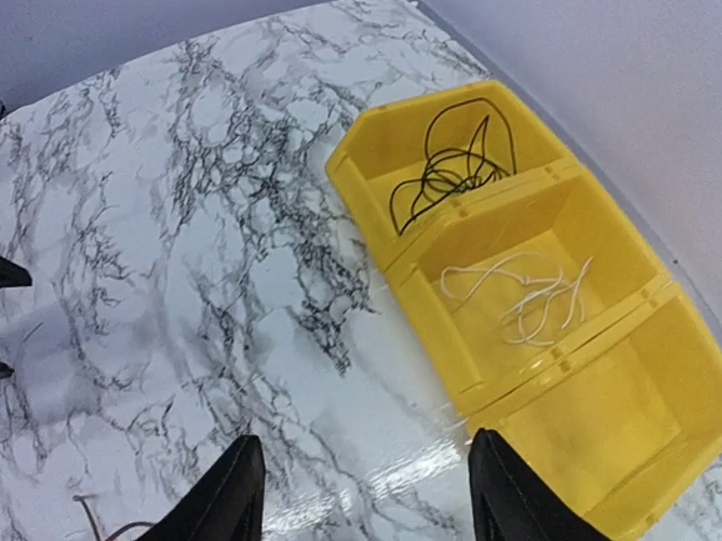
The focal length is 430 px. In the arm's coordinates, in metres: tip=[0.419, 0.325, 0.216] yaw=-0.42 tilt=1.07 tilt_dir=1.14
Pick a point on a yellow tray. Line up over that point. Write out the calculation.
Yellow tray: pixel (567, 219)
Going straight down, the gripper lands at: (360, 488)
Error right in the picture ≈ 0.178 m
Error up in the picture ≈ 0.199 m
Picture right, in the arm's axes = (cos(yaw), sin(yaw)) = (cos(-0.42), sin(-0.42)) = (0.913, -0.408)
Picture up, in the arm's axes = (-sin(yaw), cos(yaw)) = (0.408, 0.913)
Move = error right × picture right + error up × picture up = 0.178 × (0.913, -0.408) + 0.199 × (0.408, 0.913) = (0.244, 0.109) m
New position = tip + move = (0.419, 0.325) + (0.244, 0.109) = (0.663, 0.434) m
Length of the move = √(0.244² + 0.109²) = 0.267 m
Lined up before the move (within 0.02 m)? 0.267 ≥ 0.02, so no
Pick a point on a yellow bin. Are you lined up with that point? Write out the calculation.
Yellow bin: pixel (620, 425)
Going straight down, the gripper lands at: (360, 488)
Error right in the picture ≈ 0.201 m
Error up in the picture ≈ 0.026 m
Picture right, in the arm's axes = (cos(yaw), sin(yaw)) = (cos(-0.42), sin(-0.42)) = (0.913, -0.408)
Picture up, in the arm's axes = (-sin(yaw), cos(yaw)) = (0.408, 0.913)
Move = error right × picture right + error up × picture up = 0.201 × (0.913, -0.408) + 0.026 × (0.408, 0.913) = (0.194, -0.058) m
New position = tip + move = (0.419, 0.325) + (0.194, -0.058) = (0.613, 0.267) m
Length of the move = √(0.194² + (-0.058)²) = 0.202 m
Lined up (within 0.02 m)? 0.202 ≥ 0.02, so no
